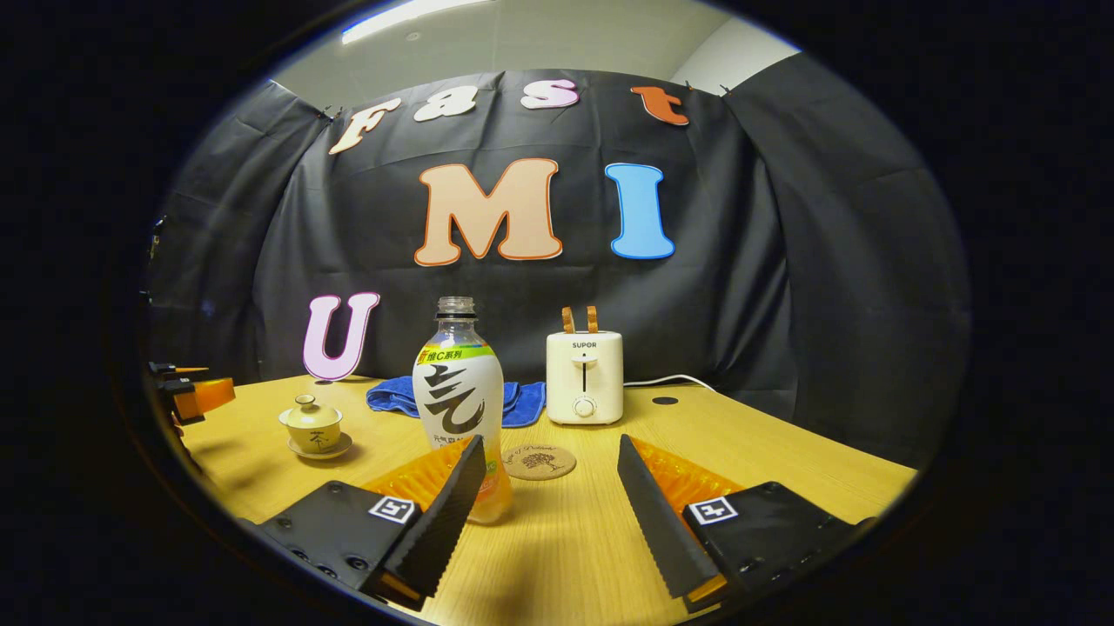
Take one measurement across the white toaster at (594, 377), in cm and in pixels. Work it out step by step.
Real size ≈ 13.3 cm
Opposite edges: (546, 377), (622, 377)
Apparent size = 622 − 546 = 76 px
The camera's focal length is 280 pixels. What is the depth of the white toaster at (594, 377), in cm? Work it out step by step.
Depth = focal length × real size / apparent size = 280 × 13.3 / 76 = 49.0 cm
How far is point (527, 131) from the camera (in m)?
0.753
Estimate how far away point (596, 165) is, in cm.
76.6
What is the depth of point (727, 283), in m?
0.766
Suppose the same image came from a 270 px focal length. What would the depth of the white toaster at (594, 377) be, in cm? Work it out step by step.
Depth = focal length × real size / apparent size = 270 × 13.3 / 76 = 47.2 cm
